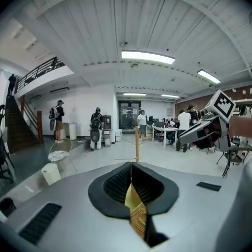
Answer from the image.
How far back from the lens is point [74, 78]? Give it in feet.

7.9 ft

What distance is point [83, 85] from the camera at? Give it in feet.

10.2 ft

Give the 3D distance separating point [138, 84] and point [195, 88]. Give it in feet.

10.4 ft

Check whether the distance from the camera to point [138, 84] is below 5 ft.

no

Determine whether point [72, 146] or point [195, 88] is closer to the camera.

point [72, 146]

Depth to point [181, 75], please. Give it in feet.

6.5 ft

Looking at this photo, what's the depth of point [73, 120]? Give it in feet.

10.5 ft

